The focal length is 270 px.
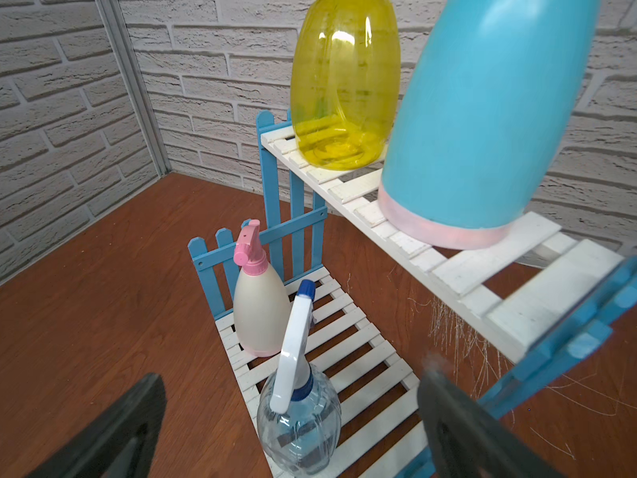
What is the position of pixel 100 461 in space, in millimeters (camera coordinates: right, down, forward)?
(-53, 51, 61)

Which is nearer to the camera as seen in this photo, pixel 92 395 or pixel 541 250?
pixel 541 250

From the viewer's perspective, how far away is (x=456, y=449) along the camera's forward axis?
85 mm

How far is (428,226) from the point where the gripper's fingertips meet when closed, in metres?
0.114

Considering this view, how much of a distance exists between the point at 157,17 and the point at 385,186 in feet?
2.313

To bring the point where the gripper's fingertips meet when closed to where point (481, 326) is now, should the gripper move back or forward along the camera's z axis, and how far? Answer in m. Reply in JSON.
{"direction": "forward", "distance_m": 0.048}

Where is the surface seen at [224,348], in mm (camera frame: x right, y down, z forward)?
(-149, 160, 411)

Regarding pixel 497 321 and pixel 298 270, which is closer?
pixel 497 321

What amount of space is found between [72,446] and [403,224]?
0.170 m

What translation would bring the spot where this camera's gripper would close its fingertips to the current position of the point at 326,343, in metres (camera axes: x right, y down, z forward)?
(0.019, 0.104, 0.331)

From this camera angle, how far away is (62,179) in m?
0.581

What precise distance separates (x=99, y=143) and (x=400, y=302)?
2.614 ft

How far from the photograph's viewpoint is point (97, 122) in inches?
24.37

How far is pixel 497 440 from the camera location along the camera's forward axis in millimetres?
67

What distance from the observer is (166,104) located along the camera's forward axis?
0.697 meters

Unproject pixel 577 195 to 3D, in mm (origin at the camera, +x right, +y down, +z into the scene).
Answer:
(443, -70, 508)

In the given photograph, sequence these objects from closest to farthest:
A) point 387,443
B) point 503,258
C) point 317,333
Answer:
point 503,258
point 387,443
point 317,333

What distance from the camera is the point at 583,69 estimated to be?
0.123 meters

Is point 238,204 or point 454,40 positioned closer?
point 454,40

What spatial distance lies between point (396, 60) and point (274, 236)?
0.257 metres

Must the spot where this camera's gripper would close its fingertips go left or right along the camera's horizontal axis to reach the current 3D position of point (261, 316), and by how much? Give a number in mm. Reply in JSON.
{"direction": "left", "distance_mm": 68}

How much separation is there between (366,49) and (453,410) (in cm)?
19.4

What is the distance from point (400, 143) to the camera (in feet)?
0.524

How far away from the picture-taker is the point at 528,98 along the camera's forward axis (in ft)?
0.396

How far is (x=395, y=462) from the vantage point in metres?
0.315

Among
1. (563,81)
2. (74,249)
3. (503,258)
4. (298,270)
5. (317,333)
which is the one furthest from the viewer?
(74,249)

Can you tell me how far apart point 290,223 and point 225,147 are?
0.433 metres
